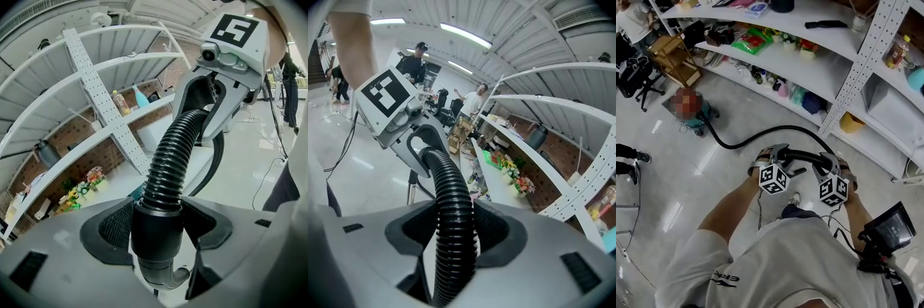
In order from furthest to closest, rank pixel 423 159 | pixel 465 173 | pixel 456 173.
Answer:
1. pixel 465 173
2. pixel 423 159
3. pixel 456 173

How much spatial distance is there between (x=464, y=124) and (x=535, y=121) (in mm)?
1186

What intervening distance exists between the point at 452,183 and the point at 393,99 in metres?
0.137

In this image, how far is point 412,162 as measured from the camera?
152mm

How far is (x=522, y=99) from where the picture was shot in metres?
0.773

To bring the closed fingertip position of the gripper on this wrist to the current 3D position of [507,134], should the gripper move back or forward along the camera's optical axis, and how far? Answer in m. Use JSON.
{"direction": "forward", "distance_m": 0.705}

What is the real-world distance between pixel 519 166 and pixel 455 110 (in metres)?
3.377

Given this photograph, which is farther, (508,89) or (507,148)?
(508,89)

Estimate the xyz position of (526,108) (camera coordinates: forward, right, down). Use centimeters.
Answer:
(101.4, 84.8, -59.7)

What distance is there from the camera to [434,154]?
15.7cm

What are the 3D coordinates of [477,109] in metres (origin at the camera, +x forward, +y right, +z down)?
(2.194, 0.399, -1.140)

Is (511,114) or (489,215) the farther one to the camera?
(511,114)

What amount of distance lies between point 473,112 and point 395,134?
236.5cm

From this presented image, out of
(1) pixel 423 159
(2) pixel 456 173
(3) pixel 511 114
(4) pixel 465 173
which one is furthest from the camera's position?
(3) pixel 511 114

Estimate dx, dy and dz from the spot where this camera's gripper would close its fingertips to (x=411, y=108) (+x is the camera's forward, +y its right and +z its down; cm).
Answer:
(1.3, -5.9, -12.6)

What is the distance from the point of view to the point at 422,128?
0.171 m

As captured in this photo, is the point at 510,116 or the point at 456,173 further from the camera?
the point at 510,116

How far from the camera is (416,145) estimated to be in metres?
1.578

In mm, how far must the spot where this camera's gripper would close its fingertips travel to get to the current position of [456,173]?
34

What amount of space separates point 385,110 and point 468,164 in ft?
5.148

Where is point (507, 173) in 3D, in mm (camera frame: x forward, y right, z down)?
(923, 489, 200)

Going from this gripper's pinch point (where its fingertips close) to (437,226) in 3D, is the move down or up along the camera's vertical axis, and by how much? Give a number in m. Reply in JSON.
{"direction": "down", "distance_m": 0.031}

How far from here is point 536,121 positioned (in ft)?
3.759

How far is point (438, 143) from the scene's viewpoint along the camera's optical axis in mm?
193

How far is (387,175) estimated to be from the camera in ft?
2.879

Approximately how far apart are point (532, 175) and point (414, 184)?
51.59 inches

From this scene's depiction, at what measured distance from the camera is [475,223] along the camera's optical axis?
9.3cm
